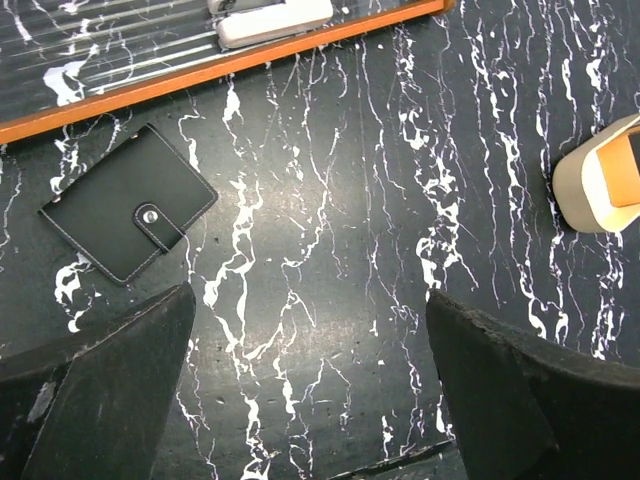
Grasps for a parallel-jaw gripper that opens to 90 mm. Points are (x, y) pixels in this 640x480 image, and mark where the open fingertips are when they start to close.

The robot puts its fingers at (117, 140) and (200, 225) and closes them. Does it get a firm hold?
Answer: Yes

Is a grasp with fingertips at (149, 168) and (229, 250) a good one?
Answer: No

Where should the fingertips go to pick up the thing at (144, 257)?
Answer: [[115, 141], [201, 224]]

